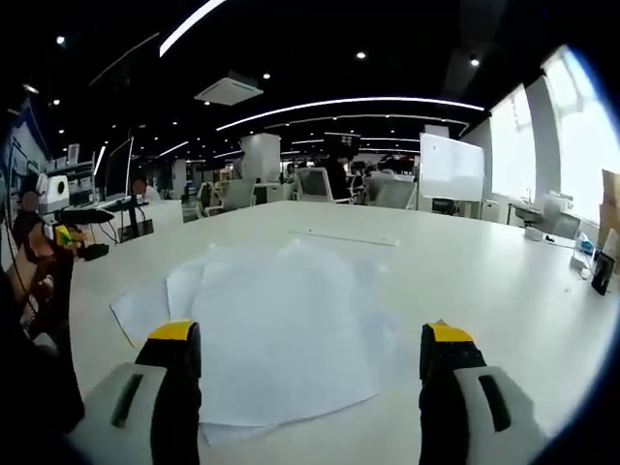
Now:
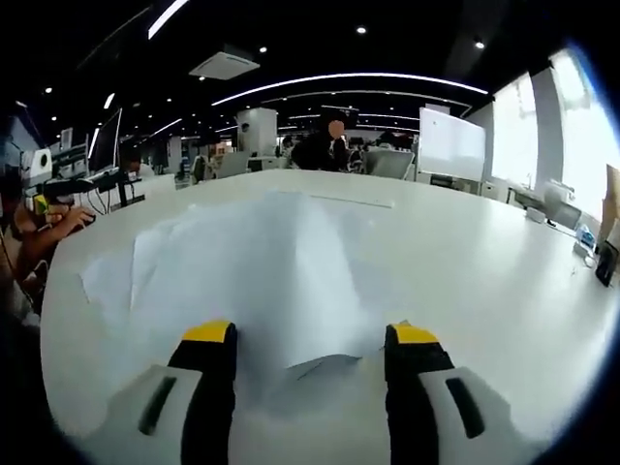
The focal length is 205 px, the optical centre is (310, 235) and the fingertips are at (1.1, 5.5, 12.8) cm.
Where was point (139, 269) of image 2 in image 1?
[175, 309]
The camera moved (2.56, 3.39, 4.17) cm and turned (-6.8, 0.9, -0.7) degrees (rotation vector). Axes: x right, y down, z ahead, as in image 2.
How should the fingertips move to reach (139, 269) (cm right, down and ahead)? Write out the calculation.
Same point in image 1: (175, 309)
Lens distortion: too large to triangulate
Depth ≈ 17.0 cm
Right of the camera ≈ -19.6 cm
Down from the camera ≈ 3.9 cm
From the fingertips = (right, down, depth) − fingertips = (-19.6, 3.9, 17.0) − (1.1, 5.5, 12.8) = (-20.7, -1.6, 4.2) cm
Would closing now pinch that exact spot? no
